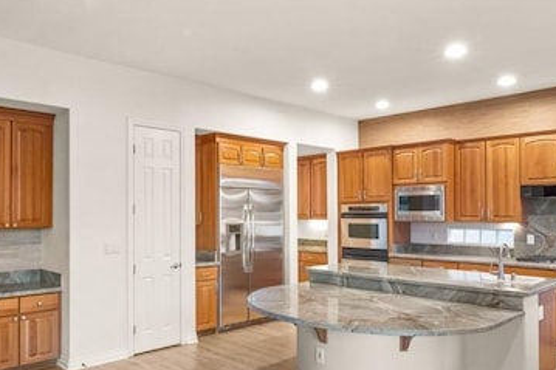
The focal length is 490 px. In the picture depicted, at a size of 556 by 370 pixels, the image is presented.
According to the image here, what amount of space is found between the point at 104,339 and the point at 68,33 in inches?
110

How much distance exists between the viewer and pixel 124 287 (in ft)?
15.1

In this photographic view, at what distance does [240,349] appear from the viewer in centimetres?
501

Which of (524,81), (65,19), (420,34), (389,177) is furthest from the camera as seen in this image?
(389,177)

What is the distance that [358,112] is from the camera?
733 centimetres

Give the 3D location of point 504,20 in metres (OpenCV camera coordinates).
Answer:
(1.68, -1.23, 4.11)

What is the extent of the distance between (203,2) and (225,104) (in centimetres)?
234

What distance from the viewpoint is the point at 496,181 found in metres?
6.36

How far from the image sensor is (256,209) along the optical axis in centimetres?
611

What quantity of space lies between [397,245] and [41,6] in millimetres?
5383

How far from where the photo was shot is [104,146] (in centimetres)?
451

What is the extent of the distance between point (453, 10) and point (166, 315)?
12.3 ft

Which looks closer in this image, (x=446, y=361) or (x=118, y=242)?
(x=446, y=361)

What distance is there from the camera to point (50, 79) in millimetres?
4137

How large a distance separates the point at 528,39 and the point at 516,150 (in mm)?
1989

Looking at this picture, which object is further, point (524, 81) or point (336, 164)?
point (336, 164)

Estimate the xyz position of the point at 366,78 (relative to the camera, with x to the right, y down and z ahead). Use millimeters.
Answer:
(906, -1130, 5525)

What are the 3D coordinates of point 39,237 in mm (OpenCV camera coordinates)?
(-2419, 530, 4601)

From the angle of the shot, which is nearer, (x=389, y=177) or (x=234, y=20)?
(x=234, y=20)

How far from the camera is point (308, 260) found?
8.01 m

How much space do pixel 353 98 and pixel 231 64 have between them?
6.97 ft

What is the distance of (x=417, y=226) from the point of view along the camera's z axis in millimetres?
7252

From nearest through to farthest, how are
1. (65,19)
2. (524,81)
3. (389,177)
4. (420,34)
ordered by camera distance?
(65,19) < (420,34) < (524,81) < (389,177)
